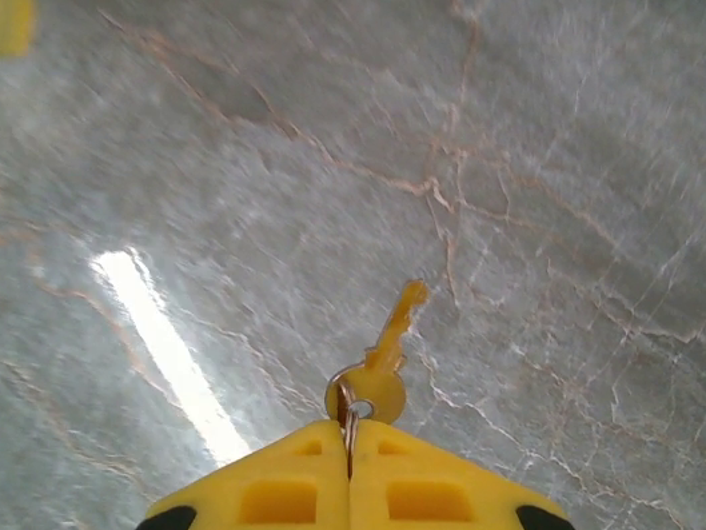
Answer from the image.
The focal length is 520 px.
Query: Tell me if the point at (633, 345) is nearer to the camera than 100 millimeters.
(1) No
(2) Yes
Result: 1
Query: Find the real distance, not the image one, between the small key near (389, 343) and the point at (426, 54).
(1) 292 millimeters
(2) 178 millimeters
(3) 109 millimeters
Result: 3
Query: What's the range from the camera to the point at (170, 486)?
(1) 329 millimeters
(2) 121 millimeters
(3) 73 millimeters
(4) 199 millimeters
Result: 4
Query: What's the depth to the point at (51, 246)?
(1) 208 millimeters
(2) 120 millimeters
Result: 1
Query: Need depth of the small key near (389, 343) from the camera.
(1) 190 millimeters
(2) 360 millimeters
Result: 1
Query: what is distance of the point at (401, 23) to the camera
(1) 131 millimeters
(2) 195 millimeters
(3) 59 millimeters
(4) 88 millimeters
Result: 2
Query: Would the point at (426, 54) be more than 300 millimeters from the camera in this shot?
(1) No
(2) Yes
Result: 1
